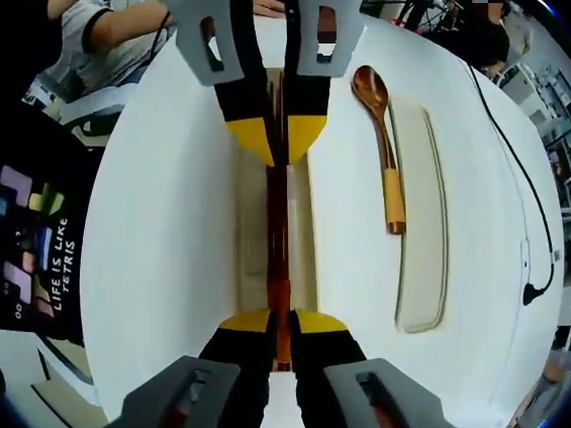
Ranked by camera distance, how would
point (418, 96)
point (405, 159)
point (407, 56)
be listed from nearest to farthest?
point (405, 159), point (418, 96), point (407, 56)

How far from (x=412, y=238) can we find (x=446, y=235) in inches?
1.69

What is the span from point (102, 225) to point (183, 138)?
0.11m

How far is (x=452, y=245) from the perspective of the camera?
15.6 cm

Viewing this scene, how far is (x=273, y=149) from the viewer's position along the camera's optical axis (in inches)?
4.69

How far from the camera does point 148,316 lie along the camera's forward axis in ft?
0.41

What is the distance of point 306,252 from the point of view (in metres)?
0.14

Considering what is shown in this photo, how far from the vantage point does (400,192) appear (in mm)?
158

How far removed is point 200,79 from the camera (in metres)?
0.08

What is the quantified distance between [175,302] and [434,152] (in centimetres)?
27.1

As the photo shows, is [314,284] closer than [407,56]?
Yes

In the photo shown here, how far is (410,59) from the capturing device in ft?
0.73

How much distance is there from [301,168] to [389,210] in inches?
3.01

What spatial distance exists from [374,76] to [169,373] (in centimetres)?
26.8

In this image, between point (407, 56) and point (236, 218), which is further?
point (407, 56)

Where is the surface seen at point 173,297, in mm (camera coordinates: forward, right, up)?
(131, -81, -61)

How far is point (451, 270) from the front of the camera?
0.15 meters

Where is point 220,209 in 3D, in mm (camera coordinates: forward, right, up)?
(148, -46, 3)

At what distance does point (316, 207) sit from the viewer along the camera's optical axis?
15.4 cm

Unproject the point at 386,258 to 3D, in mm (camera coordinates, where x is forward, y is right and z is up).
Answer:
(149, 78, -34)

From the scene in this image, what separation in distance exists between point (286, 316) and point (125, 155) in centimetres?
19.3

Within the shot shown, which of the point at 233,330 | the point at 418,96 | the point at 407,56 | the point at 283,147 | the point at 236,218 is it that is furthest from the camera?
the point at 407,56

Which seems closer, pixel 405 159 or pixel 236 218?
pixel 236 218
